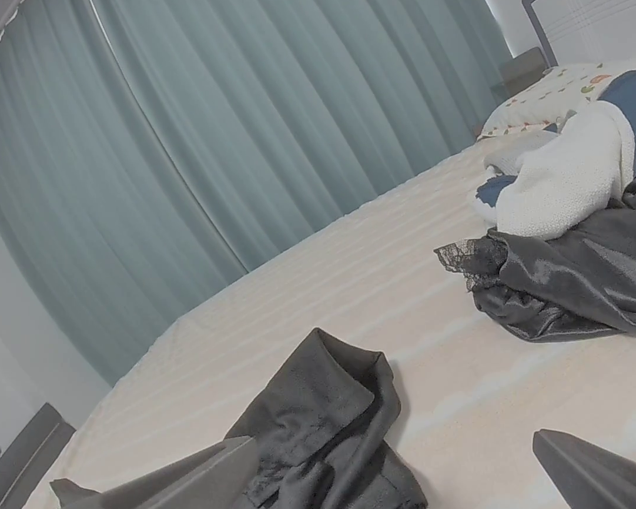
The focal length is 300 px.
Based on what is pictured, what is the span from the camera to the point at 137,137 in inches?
59.22

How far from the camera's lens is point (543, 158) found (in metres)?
0.211

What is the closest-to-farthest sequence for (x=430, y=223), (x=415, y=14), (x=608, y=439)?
(x=608, y=439) → (x=430, y=223) → (x=415, y=14)

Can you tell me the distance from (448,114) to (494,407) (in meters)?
1.485

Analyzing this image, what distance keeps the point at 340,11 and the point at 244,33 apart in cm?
44.7

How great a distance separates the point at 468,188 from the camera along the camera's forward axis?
0.552 metres

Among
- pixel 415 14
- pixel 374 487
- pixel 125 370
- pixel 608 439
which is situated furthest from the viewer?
pixel 125 370

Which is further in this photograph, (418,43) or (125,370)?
(125,370)

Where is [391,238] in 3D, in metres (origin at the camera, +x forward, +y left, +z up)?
(0.549, -0.133, 0.030)

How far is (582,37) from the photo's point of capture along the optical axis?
2.083ft

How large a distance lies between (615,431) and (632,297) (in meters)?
0.078

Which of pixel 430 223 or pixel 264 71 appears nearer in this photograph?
pixel 430 223

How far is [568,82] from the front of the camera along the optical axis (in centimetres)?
60.5

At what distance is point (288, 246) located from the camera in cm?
158.4

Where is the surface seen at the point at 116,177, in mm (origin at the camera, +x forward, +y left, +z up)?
(1586, 1129, 438)

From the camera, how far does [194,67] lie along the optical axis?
1.366 m

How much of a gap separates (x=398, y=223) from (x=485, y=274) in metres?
0.417

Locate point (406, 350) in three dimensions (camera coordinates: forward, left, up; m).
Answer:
(0.244, -0.074, -0.082)

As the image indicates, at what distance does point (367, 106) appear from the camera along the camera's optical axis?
4.361 feet

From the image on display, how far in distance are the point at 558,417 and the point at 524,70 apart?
144.0cm

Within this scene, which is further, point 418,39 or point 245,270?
point 245,270

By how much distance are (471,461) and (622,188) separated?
0.748 feet

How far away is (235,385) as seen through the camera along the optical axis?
39.1 centimetres
